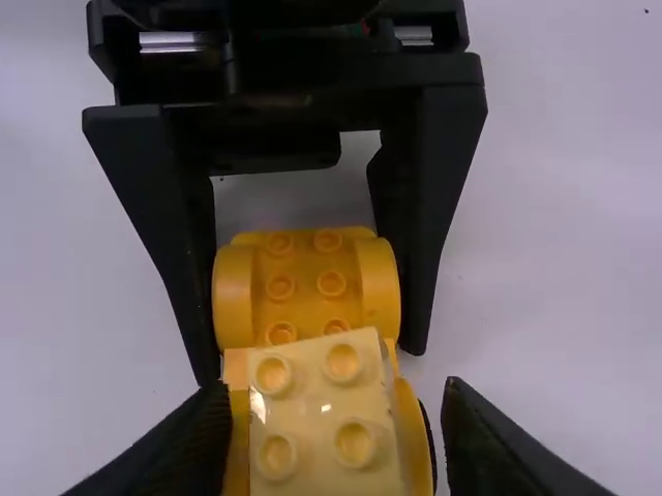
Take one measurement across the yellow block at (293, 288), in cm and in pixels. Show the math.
Physical size ≈ 5.3 cm
Edges: (212, 293), (397, 283)
Size in pixels = √((397 − 212)² + (293 − 283)²) = 185 px
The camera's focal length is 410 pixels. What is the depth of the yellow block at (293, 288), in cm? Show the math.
Distance = focal length × physical size ÷ size in pixels = 410 × 5.3 ÷ 185 = 11.7 cm
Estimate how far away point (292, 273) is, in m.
0.126
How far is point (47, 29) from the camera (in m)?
0.236
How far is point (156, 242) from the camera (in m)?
0.104
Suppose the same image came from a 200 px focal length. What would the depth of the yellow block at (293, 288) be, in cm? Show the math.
Distance = focal length × physical size ÷ size in pixels = 200 × 5.3 ÷ 185 = 5.7 cm
